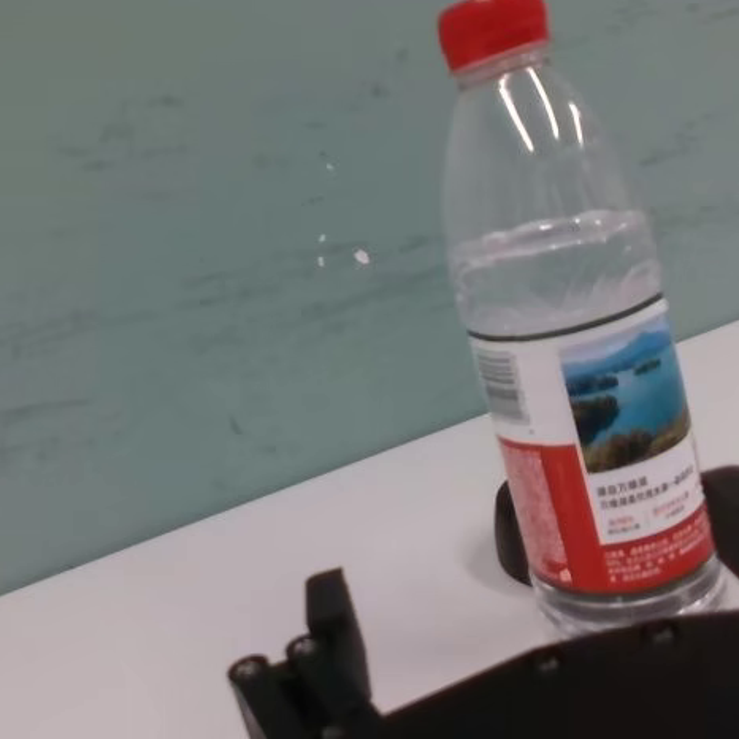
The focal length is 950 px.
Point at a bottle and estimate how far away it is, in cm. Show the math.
Pixel: (549, 240)
Opposite edges: (466, 327), (660, 286)
Apparent span = √((660 - 466)² + (327 - 286)²) = 198 px
Real span ≈ 6.0 cm
Distance = focal length · real span / apparent span = 950 · 6.0 / 198 = 28.8 cm
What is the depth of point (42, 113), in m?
0.52
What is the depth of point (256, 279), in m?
0.57
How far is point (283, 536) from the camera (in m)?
0.52
